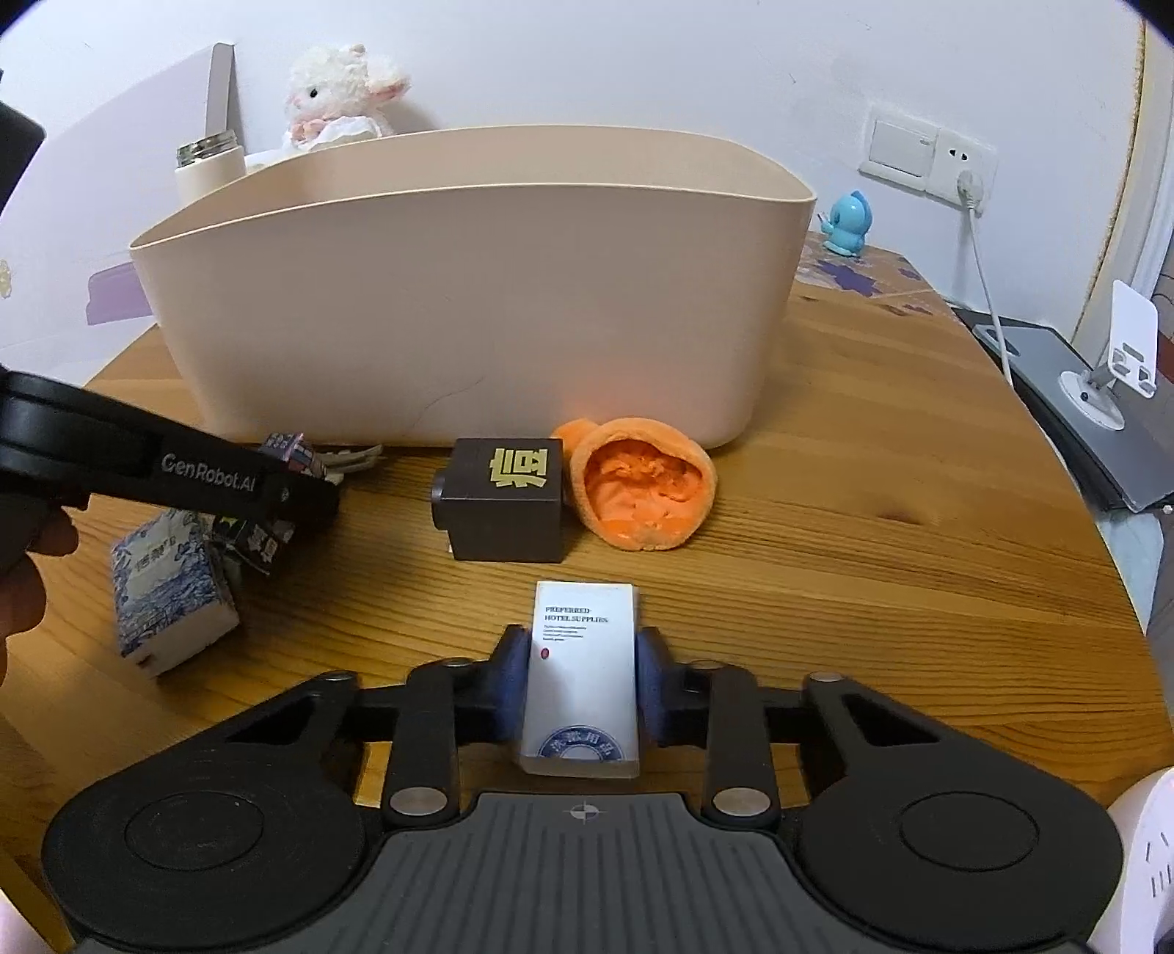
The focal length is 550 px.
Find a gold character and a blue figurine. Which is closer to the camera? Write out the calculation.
Gold character: at (519, 466), depth ~ 18.6 cm
Blue figurine: at (847, 223), depth ~ 45.4 cm
Comparison: 18.6 < 45.4
Closer: gold character
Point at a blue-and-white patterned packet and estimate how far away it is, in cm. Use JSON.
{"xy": [172, 595], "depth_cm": 15.2}
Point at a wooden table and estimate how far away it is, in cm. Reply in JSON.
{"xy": [843, 529], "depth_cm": 21.2}
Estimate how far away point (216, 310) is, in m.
0.172
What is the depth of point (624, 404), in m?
0.206
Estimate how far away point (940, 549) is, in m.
0.205
